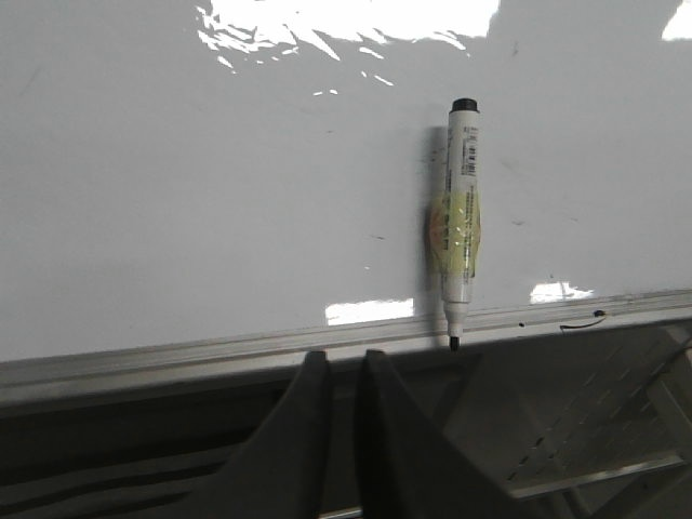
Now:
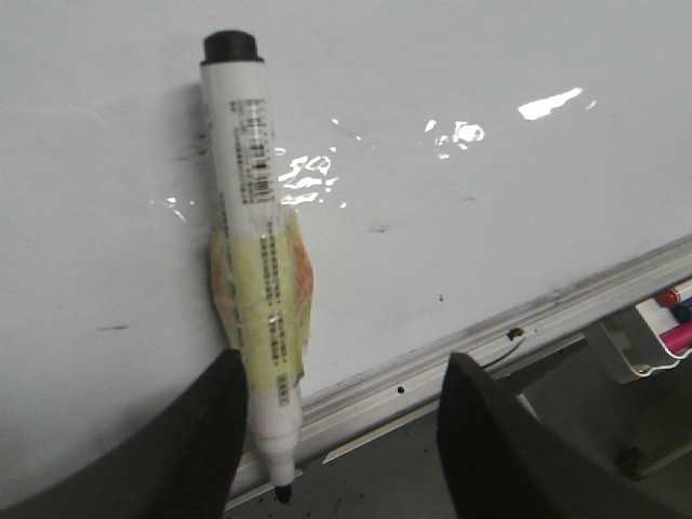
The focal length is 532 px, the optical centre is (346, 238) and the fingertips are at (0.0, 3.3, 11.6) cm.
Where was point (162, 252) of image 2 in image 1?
[407, 204]
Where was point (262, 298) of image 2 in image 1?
[463, 223]
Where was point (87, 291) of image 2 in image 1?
[370, 215]
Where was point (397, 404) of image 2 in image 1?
[518, 332]
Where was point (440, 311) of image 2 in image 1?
[550, 284]
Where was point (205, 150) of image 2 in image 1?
[435, 159]
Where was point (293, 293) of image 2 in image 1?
[476, 227]
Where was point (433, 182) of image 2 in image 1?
[552, 204]
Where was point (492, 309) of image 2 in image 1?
[584, 294]
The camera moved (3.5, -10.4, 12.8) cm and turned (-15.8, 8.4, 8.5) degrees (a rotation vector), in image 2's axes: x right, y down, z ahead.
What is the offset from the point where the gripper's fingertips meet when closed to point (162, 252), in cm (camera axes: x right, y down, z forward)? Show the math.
Match in image 1: (407, 204)
Lens distortion: small
Corrected for the turn = (407, 204) rotated by (15.8, -8.4, -8.5) degrees = (312, 48)
Shift in y = 48 - 252 = -204 px
Pixels from centre = 48 - 238 = -190 px
Depth = (focal length * move down - pixels from centre * move ahead) / shift = (532 * (-10.4) - (-190) * 12.8) / (-204) = (-5532.8 - (-2432)) / (-204) = -3100.8 / (-204) = 15.2 cm
Right of the camera = (x - centre x) * depth / focal length = (162 - 346) * 15.2 / 532 = -5.3 cm
Down from the camera = (y - centre y) * depth / focal length = (252 - 238) * 15.2 / 532 = 0.4 cm
From the fingertips = (right, down, depth) - fingertips = (-5.3, 0.4, 15.2) - (0.0, 3.3, 11.6) = (-5.3, -2.9, 3.6) cm
Between the fingers? no
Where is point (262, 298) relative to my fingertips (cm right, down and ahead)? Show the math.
Match in image 1: (463, 223)
Lens distortion: small
Corrected for the turn = (463, 223) rotated by (15.8, -8.4, -8.5) degrees = (372, 61)
Shift in y = 61 - 298 = -237 px
Pixels from centre = 61 - 238 = -177 px
Depth = (focal length * move down - pixels from centre * move ahead) / shift = (532 * (-10.4) - (-177) * 12.8) / (-237) = (-5532.8 - (-2265.6)) / (-237) = -3267.2 / (-237) = 13.8 cm
Right of the camera = (x - centre x) * depth / focal length = (262 - 346) * 13.8 / 532 = -2.2 cm
Down from the camera = (y - centre y) * depth / focal length = (298 - 238) * 13.8 / 532 = 1.6 cm
From the fingertips = (right, down, depth) - fingertips = (-2.2, 1.6, 13.8) - (0.0, 3.3, 11.6) = (-2.2, -1.7, 2.2) cm
Between the fingers? no
